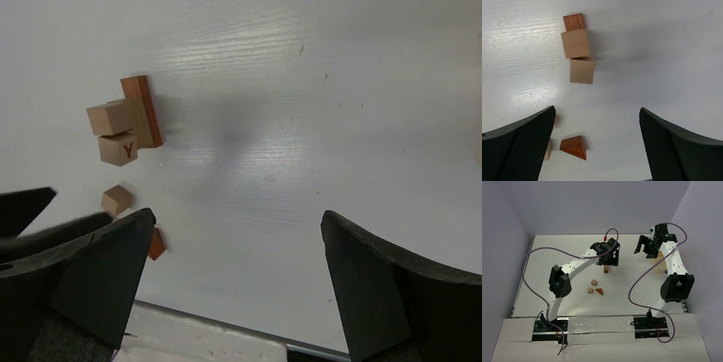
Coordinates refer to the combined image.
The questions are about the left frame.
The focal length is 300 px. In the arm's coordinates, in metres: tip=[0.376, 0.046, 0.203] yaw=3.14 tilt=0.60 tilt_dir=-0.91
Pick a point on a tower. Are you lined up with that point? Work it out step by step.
Tower: at (124, 128)
Spot straight below the gripper: (314, 129)
Error right in the picture ≈ -0.202 m
Error up in the picture ≈ -0.004 m
Picture right, in the arm's axes = (cos(yaw), sin(yaw)) = (cos(3.14), sin(3.14)) = (-1.000, 0.002)
Picture up, in the arm's axes = (-sin(yaw), cos(yaw)) = (-0.002, -1.000)
Move = error right × picture right + error up × picture up = -0.202 × (-1.000, 0.002) + (-0.004) × (-0.002, -1.000) = (0.202, 0.004) m
Target = tip + move = (0.376, 0.046) + (0.202, 0.004) = (0.578, 0.050) m
Length of the move = √(0.202² + 0.004²) = 0.202 m
Lined up (within 0.02 m)? 0.202 ≥ 0.02, so no
